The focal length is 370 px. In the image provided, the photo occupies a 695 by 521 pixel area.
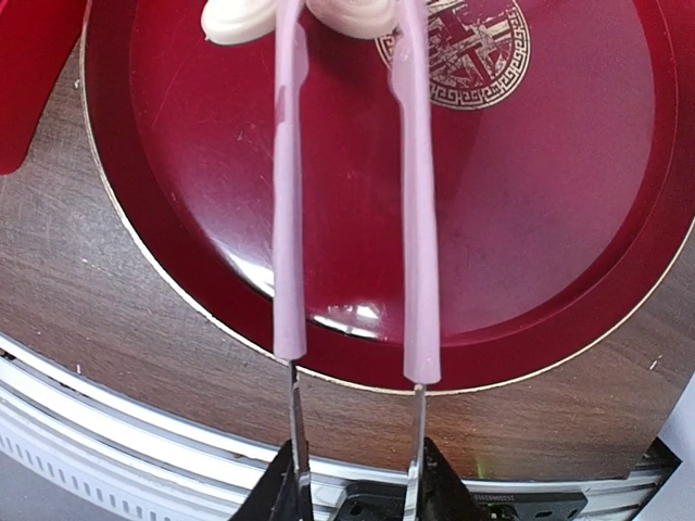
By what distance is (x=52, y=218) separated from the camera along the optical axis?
14.2 centimetres

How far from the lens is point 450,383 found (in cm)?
14.7

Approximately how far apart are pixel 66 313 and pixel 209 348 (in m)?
0.087

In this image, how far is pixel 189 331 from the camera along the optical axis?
0.161 m

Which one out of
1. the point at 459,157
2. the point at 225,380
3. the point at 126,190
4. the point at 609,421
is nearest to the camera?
the point at 126,190

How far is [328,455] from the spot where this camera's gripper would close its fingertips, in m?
0.107

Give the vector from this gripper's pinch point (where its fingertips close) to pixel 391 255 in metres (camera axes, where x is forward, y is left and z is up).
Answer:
(0.061, -0.014, 0.055)

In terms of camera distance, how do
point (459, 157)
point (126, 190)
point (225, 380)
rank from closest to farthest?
point (126, 190)
point (459, 157)
point (225, 380)

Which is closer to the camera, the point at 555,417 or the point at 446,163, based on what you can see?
the point at 446,163

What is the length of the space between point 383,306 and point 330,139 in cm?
7.4

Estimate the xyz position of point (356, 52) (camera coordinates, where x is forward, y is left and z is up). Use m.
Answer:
(0.131, -0.001, 0.081)

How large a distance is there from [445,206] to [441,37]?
72mm

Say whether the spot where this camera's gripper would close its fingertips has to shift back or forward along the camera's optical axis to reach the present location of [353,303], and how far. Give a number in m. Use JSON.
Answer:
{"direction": "forward", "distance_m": 0.065}

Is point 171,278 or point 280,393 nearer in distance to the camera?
point 171,278

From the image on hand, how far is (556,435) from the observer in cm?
19.2

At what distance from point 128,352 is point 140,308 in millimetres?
28

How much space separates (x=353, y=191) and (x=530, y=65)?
0.098m

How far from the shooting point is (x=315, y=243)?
15.1cm

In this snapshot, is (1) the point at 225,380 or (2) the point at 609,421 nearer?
(1) the point at 225,380

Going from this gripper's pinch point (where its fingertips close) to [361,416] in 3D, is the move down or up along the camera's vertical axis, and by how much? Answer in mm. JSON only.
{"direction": "down", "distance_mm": 27}

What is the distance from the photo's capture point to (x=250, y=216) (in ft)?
0.478

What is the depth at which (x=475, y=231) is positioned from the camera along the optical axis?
0.153 m

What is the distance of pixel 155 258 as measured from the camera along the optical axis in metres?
0.124

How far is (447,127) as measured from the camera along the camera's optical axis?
0.461 feet

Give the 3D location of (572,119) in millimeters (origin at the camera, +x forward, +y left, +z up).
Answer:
(141, -101, 64)

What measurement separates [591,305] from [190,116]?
20.3 cm

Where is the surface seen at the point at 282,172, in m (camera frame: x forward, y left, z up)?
(0.080, 0.016, 0.019)
